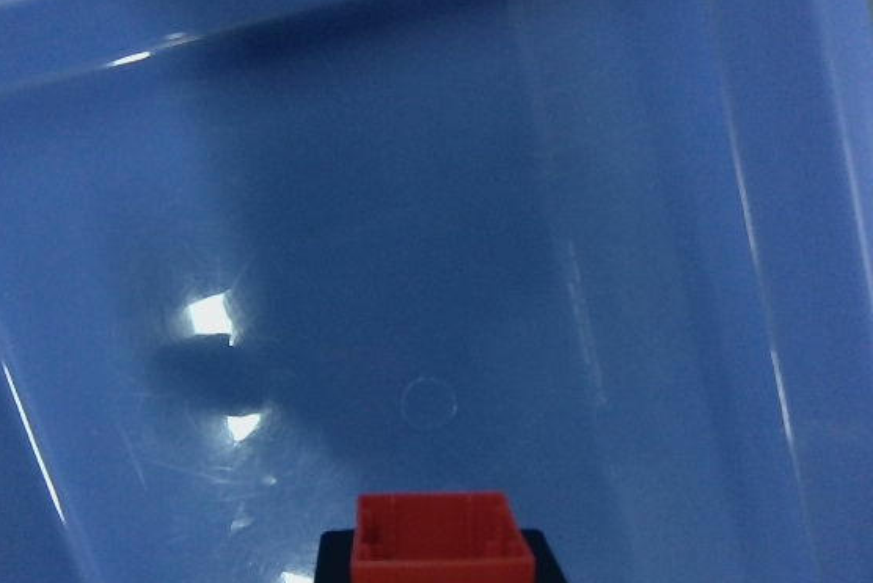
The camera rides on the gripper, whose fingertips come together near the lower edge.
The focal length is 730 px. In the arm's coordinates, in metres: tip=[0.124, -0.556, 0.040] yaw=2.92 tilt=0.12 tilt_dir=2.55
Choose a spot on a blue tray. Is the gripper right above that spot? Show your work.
Blue tray: at (498, 217)
Going straight down, the gripper lands at: (431, 574)
Offset right in the image ≈ 0.028 m
Offset up in the image ≈ 0.077 m
Image right, in the arm's axes = (cos(yaw), sin(yaw)) = (cos(2.92), sin(2.92)) = (-0.976, 0.220)
Image up, in the arm's axes = (-sin(yaw), cos(yaw)) = (-0.220, -0.976)
Move = offset right × image right + offset up × image up = 0.028 × (-0.976, 0.220) + 0.077 × (-0.220, -0.976) = (-0.044, -0.069) m
Goal = tip + move = (0.124, -0.556) + (-0.044, -0.069) = (0.080, -0.625) m
Length of the move = √((-0.044)² + (-0.069)²) = 0.082 m
Lined up (within 0.02 m)? 0.082 ≥ 0.02, so no
